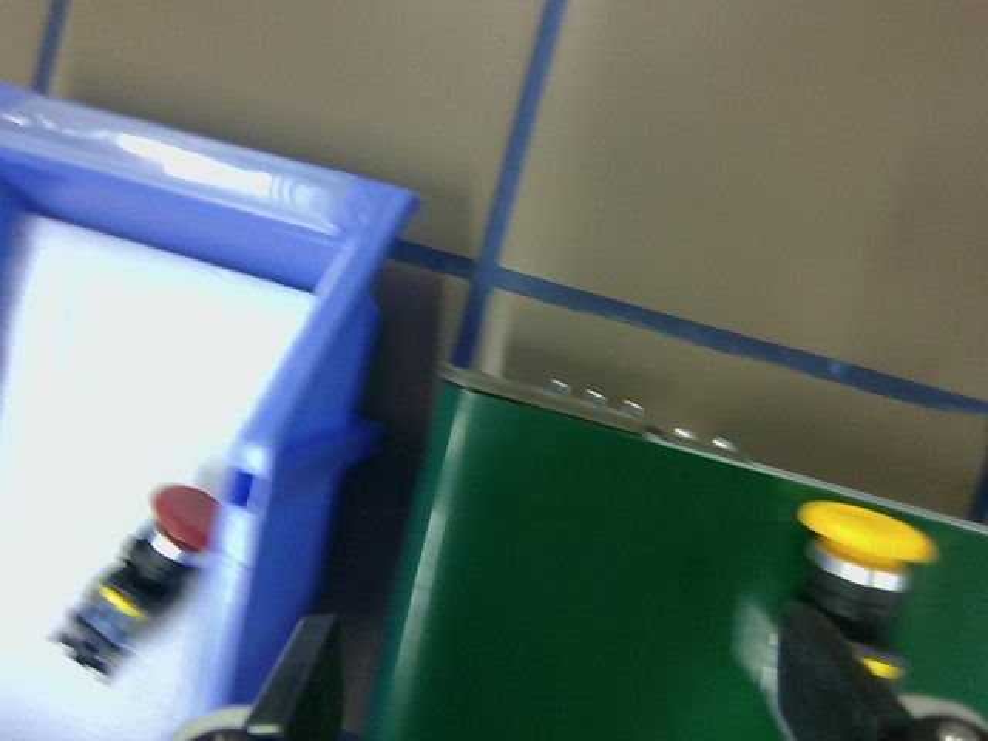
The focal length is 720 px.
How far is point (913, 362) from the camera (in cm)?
33.1
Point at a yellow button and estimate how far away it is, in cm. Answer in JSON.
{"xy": [869, 539], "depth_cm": 25.1}
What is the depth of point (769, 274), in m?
0.330
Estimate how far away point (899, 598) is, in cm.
25.7
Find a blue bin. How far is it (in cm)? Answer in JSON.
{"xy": [306, 227], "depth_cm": 27.4}
